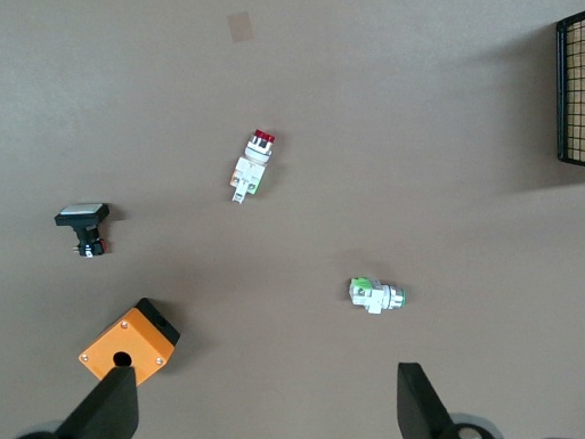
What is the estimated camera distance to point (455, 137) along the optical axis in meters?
0.503

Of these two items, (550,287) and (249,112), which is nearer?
(249,112)

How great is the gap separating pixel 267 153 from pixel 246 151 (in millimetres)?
23

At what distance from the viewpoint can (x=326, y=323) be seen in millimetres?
563

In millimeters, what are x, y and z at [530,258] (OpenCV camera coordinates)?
(293, 48, 538)

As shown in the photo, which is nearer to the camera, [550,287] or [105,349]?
[105,349]

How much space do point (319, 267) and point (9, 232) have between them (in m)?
0.379

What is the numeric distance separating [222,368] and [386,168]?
0.330 meters

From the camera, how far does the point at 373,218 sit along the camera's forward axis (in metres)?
0.528

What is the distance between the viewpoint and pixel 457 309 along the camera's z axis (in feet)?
1.824

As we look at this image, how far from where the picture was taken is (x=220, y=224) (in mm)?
532

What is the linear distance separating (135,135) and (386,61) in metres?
0.296

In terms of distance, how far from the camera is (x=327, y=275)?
54.6 cm

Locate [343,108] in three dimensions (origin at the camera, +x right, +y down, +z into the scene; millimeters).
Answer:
(58, -125, 496)

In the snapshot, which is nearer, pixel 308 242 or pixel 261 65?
pixel 261 65

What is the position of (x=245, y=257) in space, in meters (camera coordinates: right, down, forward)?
(-0.057, 0.046, 0.542)

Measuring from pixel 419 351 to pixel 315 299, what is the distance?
0.153m

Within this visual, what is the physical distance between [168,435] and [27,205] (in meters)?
0.352

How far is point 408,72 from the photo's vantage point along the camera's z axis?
48.5 centimetres

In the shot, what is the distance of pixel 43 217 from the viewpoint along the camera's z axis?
53.1 centimetres

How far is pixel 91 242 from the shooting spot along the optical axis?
0.519 meters
